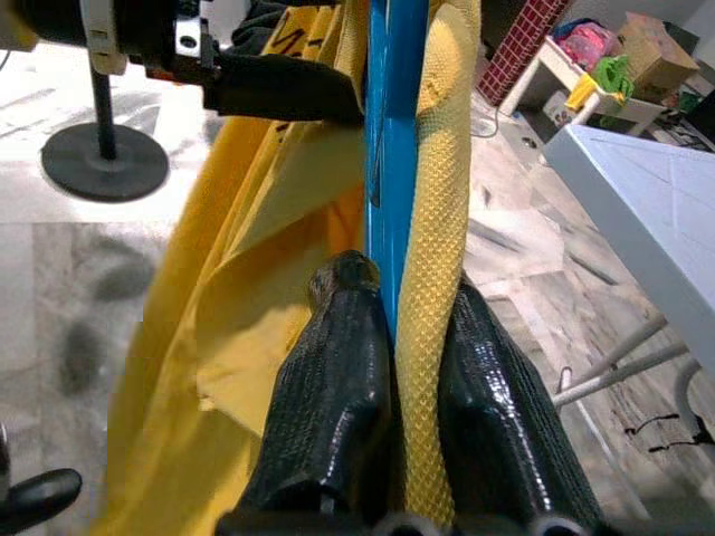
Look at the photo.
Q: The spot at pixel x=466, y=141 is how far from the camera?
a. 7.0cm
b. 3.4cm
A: a. 7.0cm
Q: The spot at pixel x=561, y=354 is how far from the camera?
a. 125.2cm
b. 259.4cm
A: a. 125.2cm
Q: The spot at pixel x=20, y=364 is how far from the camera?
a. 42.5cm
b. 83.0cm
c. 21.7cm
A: b. 83.0cm
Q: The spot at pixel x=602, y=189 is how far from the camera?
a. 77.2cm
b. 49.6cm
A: b. 49.6cm
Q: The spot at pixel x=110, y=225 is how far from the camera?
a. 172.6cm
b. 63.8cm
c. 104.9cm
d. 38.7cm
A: c. 104.9cm
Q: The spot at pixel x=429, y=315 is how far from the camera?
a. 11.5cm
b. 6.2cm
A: b. 6.2cm
